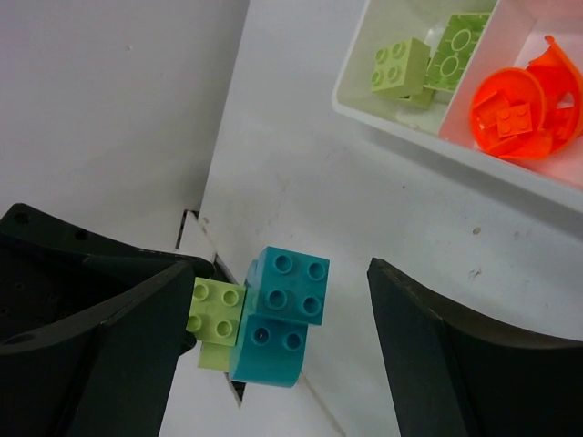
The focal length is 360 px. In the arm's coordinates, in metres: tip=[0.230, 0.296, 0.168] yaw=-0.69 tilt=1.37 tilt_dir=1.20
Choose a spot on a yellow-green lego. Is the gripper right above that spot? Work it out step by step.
Yellow-green lego: pixel (399, 63)
Where the gripper would land: (478, 289)
Gap right in the picture ≈ 0.007 m (measured parallel to the ground, though from here the point appears left of the landing spot)
Gap up in the picture ≈ 0.143 m
Picture right, in the arm's axes = (cos(yaw), sin(yaw)) = (cos(-0.69), sin(-0.69)) = (0.771, -0.637)
Picture up, in the arm's axes = (-sin(yaw), cos(yaw)) = (0.637, 0.771)
Move = gap right × picture right + gap up × picture up = 0.007 × (0.771, -0.637) + 0.143 × (0.637, 0.771) = (0.096, 0.106) m
Goal = tip + move = (0.230, 0.296) + (0.096, 0.106) = (0.326, 0.402) m
Distance to move = √(0.096² + 0.106²) = 0.143 m
Lined up (within 0.02 m)? 0.143 ≥ 0.02, so no
